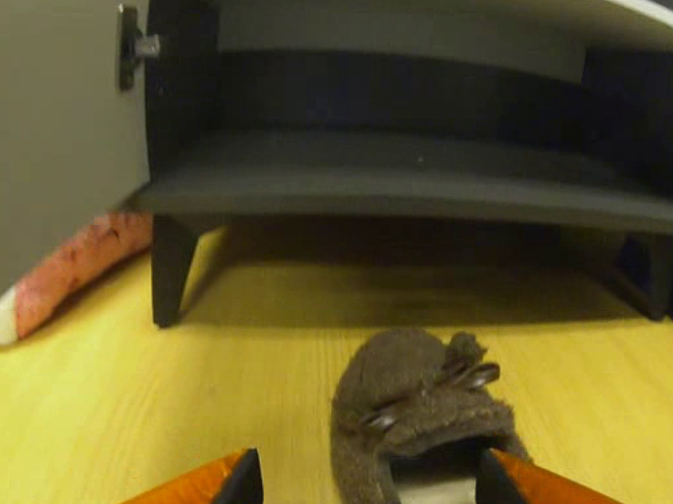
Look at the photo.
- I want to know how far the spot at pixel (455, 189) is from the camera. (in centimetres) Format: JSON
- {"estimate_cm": 28.3}
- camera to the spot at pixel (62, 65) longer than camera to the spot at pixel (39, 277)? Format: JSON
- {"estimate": false}
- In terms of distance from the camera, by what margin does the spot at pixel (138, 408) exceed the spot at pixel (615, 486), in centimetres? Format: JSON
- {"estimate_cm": 6.8}
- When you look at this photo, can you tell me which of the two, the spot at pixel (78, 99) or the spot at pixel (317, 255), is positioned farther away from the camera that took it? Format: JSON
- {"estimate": "spot at pixel (317, 255)"}
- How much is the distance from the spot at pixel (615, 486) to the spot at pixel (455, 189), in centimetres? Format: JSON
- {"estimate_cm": 25.2}
